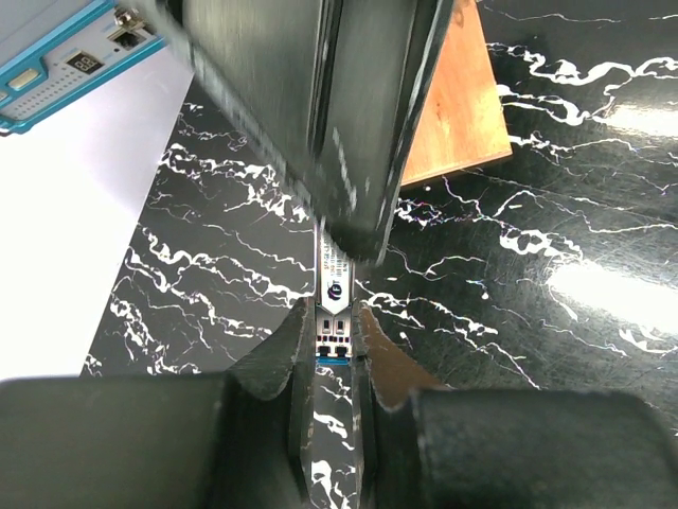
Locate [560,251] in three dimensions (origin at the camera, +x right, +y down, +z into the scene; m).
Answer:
(0.201, -0.006, 0.374)

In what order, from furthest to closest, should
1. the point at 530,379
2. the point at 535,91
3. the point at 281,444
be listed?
the point at 535,91, the point at 530,379, the point at 281,444

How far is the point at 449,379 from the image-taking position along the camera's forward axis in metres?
0.397

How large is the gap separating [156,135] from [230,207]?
0.182 m

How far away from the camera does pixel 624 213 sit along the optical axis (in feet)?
1.171

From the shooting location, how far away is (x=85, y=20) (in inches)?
8.55

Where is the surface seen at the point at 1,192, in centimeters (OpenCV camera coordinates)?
(-39.4, -7.7, 47.5)

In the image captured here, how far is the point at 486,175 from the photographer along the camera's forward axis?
1.354 ft

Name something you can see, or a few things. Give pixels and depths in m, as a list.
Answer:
- switch port (128, 39): 0.240 m
- slim plug (334, 280): 0.137 m

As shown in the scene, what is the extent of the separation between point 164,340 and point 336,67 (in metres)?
0.545

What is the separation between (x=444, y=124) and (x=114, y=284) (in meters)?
0.523

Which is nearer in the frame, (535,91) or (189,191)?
(535,91)

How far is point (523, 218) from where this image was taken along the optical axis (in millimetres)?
392

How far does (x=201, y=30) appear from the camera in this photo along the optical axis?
0.092 meters

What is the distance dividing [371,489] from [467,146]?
385 millimetres

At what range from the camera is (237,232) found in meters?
0.537

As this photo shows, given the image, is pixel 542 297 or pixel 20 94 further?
pixel 542 297

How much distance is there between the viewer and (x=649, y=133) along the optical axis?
358mm
